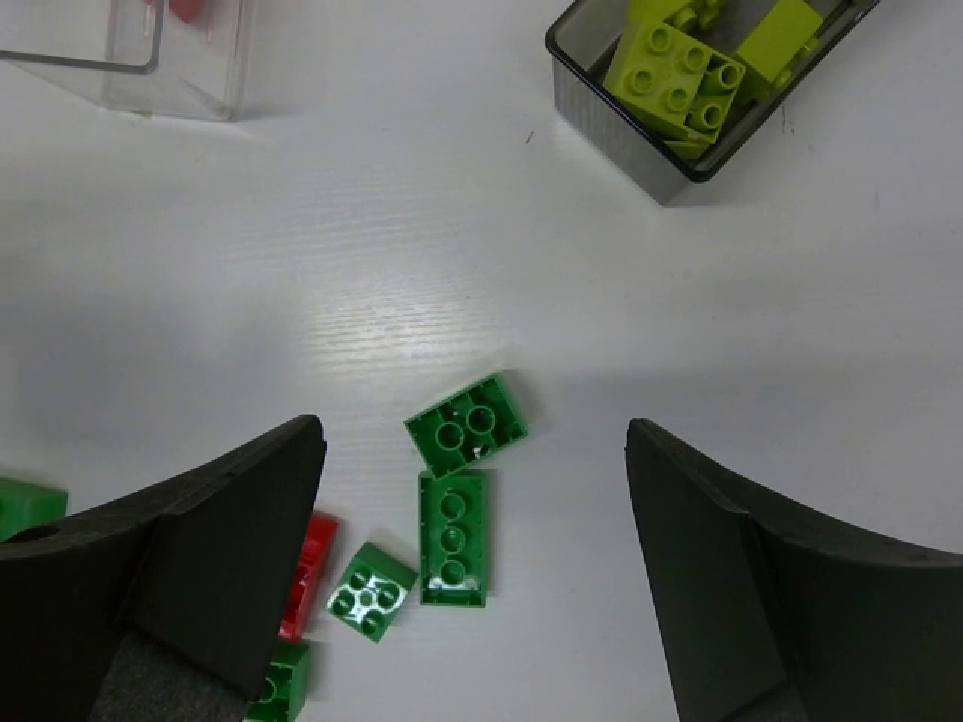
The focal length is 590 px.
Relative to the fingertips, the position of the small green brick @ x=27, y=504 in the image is lower.
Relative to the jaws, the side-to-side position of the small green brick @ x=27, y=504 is 23 cm left.
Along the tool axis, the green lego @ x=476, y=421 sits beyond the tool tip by 7 cm.
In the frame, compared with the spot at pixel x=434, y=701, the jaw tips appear higher.
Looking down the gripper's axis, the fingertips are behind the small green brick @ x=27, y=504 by 5 cm.
